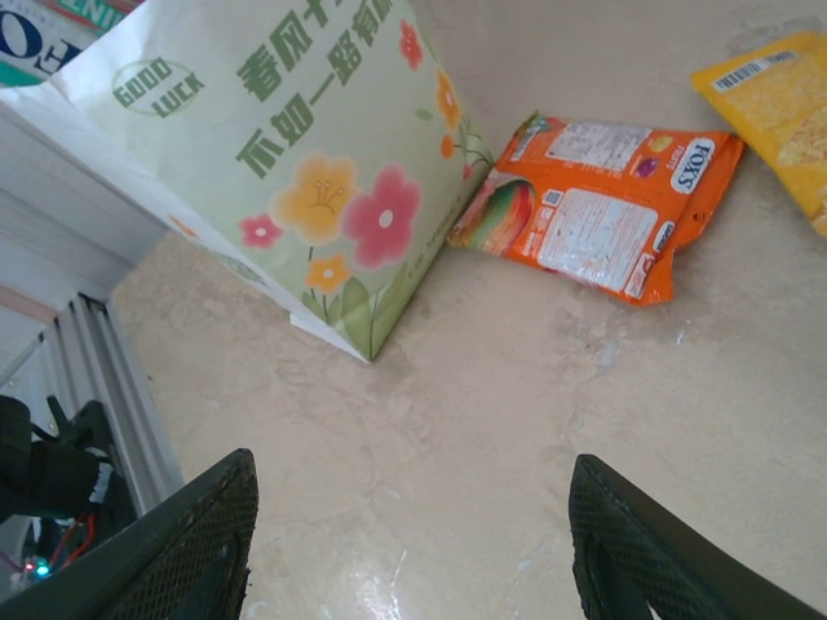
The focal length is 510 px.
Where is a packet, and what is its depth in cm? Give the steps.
Position in the image: (587, 200)
Endpoints: (499, 160), (704, 226)
Span in the image = √((704 - 499)² + (226 - 160)²) = 215 px
Actual span ≈ 15.6 cm
Distance from the camera = focal length × actual span / span in the image = 510 × 15.6 / 215 = 37.0 cm
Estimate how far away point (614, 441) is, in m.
0.294
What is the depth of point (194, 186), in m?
0.256
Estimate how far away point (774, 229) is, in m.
0.304
